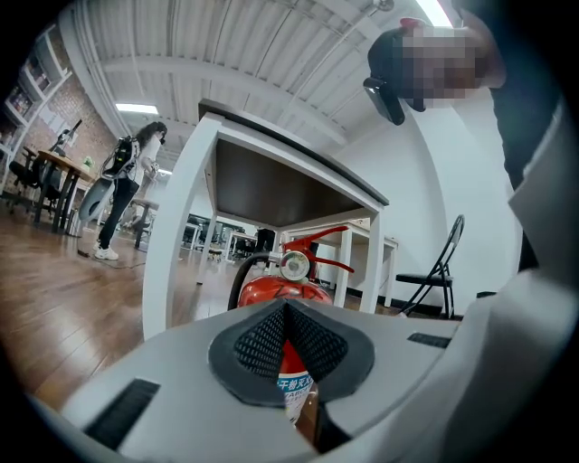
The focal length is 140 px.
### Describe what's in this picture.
A fisheye gripper view of a room with a wood floor, showing a red canister with a handle and a hose near the gripper, a dark-topped table with white legs behind it, and people on either side.

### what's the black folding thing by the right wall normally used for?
Sitting on

### Can you tell how far the spot at pixel x=383, y=241 is from the camera?
55.6 centimeters

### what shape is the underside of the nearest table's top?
It looks like a flat rectangle, skewed by the wide-angle view.

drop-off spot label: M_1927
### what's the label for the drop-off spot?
The drop-off spot is labelled M_1927.

